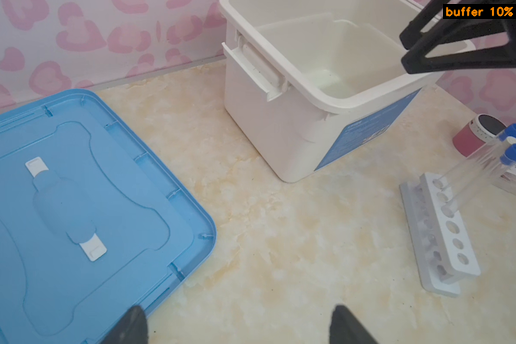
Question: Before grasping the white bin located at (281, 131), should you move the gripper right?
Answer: yep

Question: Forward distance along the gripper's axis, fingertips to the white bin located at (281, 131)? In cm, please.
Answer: 29.4 cm

